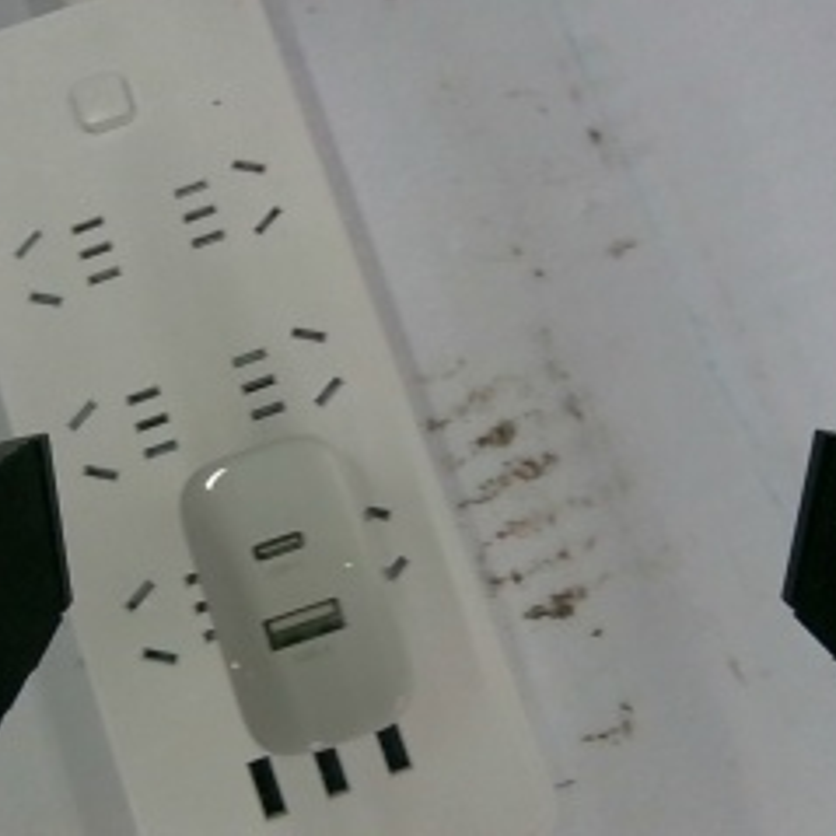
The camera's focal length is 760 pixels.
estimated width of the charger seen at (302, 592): 3.8 centimeters
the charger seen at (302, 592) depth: 16.5 centimeters
